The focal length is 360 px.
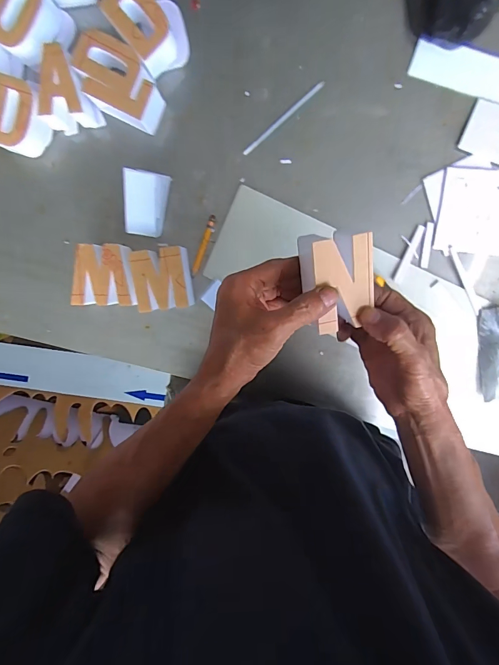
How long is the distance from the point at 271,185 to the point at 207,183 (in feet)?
0.292

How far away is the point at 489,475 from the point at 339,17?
1.525 metres

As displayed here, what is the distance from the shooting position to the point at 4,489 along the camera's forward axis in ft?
3.383

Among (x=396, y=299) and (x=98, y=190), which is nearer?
(x=396, y=299)

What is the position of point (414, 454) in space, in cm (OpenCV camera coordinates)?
(16.1, 11.9, 35.0)

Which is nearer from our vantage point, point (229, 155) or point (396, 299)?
point (396, 299)

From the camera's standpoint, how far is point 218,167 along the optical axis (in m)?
0.497

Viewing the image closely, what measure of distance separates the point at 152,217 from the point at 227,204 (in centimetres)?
10.6

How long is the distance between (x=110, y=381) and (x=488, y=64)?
4.232 feet

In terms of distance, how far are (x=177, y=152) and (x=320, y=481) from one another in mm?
456

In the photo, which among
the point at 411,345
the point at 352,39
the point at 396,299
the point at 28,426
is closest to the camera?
the point at 411,345

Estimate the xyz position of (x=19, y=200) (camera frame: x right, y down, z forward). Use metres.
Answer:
(-0.329, -0.189, 0.513)

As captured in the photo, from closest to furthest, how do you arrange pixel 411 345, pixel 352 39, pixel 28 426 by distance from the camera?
pixel 411 345, pixel 352 39, pixel 28 426

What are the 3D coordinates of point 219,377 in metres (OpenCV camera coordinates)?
(-0.025, 0.038, 0.299)

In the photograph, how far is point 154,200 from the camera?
0.470 meters

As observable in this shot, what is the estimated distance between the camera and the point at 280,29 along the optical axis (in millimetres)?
472

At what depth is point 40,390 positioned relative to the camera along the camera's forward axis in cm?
131.0

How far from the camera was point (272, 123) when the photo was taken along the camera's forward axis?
0.487 metres

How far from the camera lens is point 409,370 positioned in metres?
0.309

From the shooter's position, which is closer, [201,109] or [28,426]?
[201,109]

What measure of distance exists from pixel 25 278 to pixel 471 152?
657mm

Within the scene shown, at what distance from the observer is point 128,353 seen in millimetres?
544

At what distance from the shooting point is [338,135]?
0.485 meters
